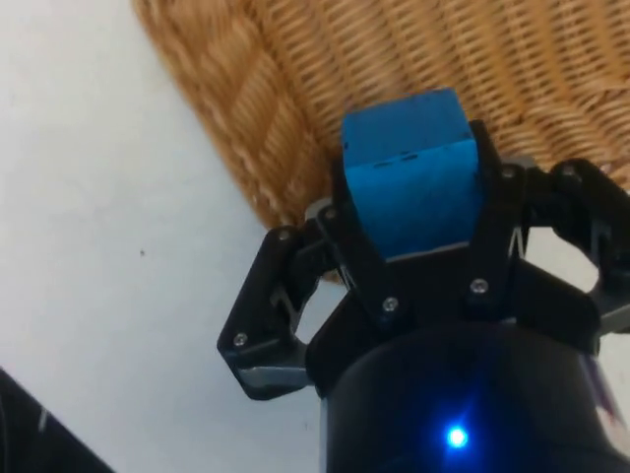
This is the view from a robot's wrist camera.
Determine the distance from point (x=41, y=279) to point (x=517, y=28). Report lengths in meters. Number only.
0.325
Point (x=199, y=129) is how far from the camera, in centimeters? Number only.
33.5
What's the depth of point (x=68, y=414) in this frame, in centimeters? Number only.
47.5
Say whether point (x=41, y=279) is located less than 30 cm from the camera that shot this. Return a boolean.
False
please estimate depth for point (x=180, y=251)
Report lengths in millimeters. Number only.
382
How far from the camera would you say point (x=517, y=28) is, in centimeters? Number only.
28.2
